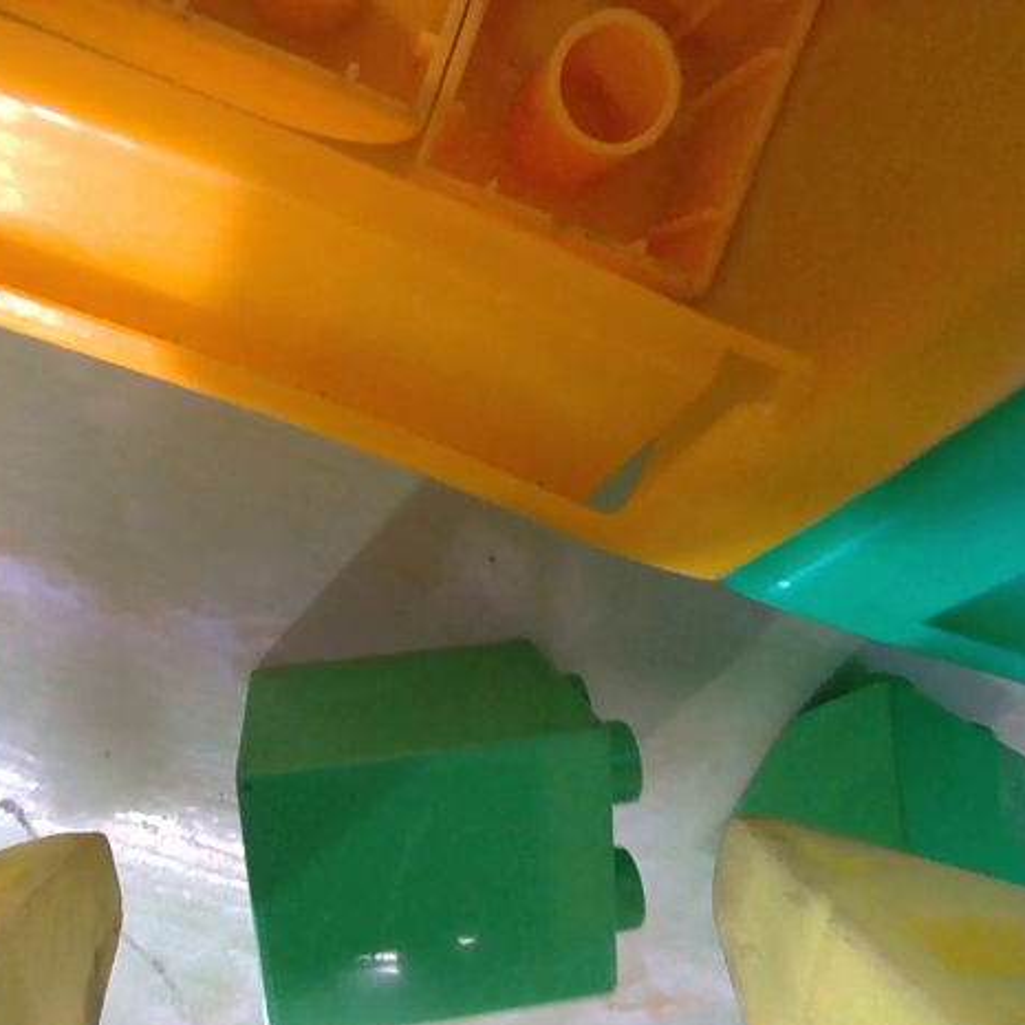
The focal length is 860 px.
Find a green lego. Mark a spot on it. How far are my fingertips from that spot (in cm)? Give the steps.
Where the fingertips would meet: pixel (416, 866), depth ≈ 9.3 cm
Green lego: pixel (441, 871), depth ≈ 8.7 cm
Ahead = object depth - fingertip depth = 8.7 - 9.3 = -0.6 cm
Right of the fingertips ≈ 0.2 cm
Down from the fingertips ≈ -0.2 cm
Total distance = √(ahead² + right² + down²) = √((-0.6)² + 0.2² + (-0.2)²) = 0.7 cm
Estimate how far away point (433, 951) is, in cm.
8.8
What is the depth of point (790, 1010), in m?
0.077
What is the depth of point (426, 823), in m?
0.086
